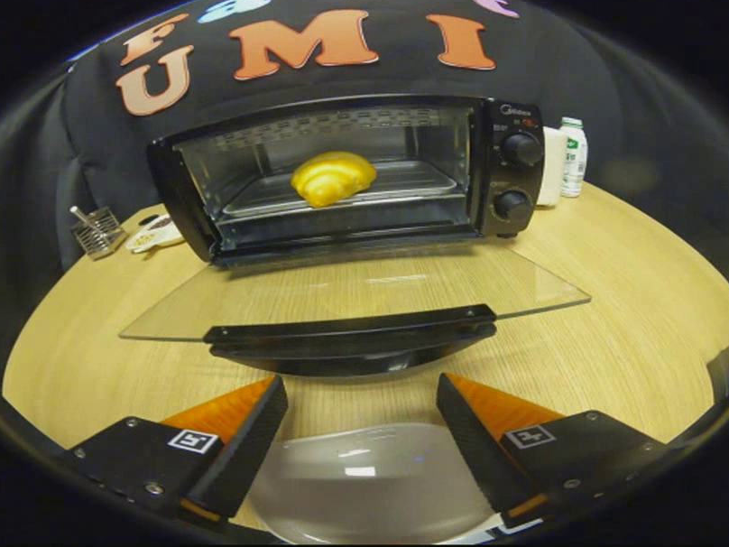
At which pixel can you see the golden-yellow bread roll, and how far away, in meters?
(331, 179), 0.270 meters

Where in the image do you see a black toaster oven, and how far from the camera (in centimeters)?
(509, 169), 23.9 centimeters

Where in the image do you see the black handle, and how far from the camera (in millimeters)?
(350,338), 146 millimeters

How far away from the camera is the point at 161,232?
0.46 metres

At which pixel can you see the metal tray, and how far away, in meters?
[399, 183], 0.324 meters

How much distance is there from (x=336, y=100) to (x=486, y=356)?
0.837ft

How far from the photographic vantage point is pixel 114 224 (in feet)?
1.58

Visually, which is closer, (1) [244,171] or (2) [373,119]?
(2) [373,119]

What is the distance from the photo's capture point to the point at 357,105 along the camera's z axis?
0.21 metres

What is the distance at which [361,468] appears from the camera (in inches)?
4.66

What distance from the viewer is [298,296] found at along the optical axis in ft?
0.86

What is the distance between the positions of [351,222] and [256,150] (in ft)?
0.82

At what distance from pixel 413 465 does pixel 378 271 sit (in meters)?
0.21

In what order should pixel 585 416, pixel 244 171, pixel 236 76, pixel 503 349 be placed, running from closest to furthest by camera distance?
pixel 585 416 → pixel 503 349 → pixel 244 171 → pixel 236 76

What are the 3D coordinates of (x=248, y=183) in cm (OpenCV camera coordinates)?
(-16.3, -14.7, 37.8)

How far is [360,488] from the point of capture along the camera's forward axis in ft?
0.35

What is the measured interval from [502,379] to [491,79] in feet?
2.91

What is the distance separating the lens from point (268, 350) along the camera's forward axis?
0.481 ft

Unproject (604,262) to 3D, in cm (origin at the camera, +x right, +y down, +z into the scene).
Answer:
(29.6, -1.9, 27.5)

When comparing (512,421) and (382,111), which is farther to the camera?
(382,111)

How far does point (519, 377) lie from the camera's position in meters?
0.17
